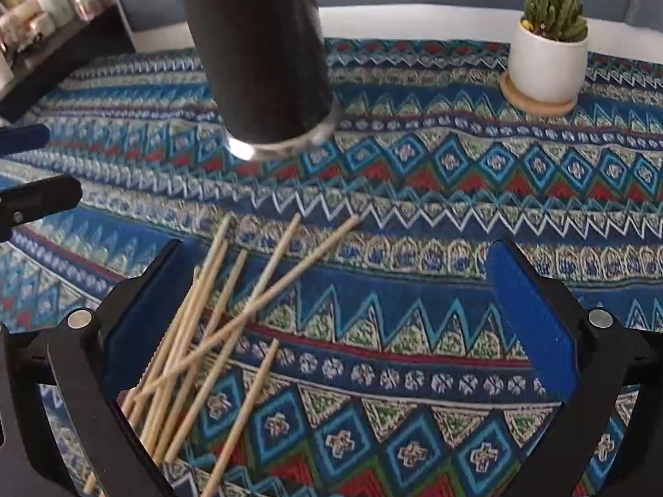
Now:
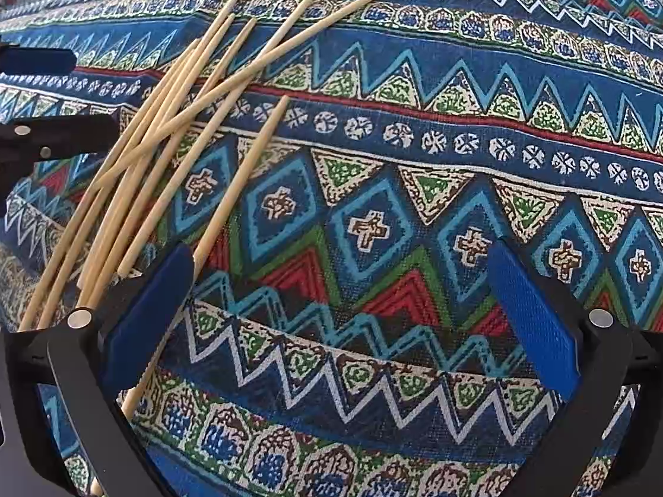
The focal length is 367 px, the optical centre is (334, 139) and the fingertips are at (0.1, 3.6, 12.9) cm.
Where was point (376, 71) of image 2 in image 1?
[346, 315]
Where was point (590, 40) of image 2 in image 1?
[543, 248]
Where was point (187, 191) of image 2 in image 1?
[209, 408]
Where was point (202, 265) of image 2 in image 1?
[227, 461]
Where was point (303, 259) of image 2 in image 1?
[296, 460]
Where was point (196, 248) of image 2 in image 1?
[222, 450]
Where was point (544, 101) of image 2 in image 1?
[486, 331]
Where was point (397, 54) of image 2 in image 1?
[364, 297]
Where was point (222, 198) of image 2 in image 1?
[237, 417]
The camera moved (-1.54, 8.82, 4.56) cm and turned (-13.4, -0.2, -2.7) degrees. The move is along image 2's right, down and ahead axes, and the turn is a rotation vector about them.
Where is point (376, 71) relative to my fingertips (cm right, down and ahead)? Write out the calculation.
Same point in image 1: (346, 315)
Lens distortion: too large to triangulate
Depth by eye: about 17.2 cm
Right of the camera = (x - centre x) * depth / focal length = (376 - 334) * 17.2 / 367 = 2.0 cm
Down from the camera = (y - centre y) * depth / focal length = (71 - 139) * 17.2 / 367 = -3.2 cm
From the fingertips = (right, down, depth) - fingertips = (2.0, -3.2, 17.2) - (0.1, 3.6, 12.9) = (1.9, -6.8, 4.3) cm
Would the fingertips close on that exact spot? no
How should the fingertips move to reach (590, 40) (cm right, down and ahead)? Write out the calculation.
Same point in image 1: (543, 248)
Lens distortion: too large to triangulate
Depth by eye: about 17.2 cm
Right of the camera: about 15.1 cm
Down from the camera: about -5.8 cm
From the fingertips = (right, down, depth) - fingertips = (15.1, -5.8, 17.2) - (0.1, 3.6, 12.9) = (15.0, -9.4, 4.3) cm
Would the fingertips close on that exact spot? no
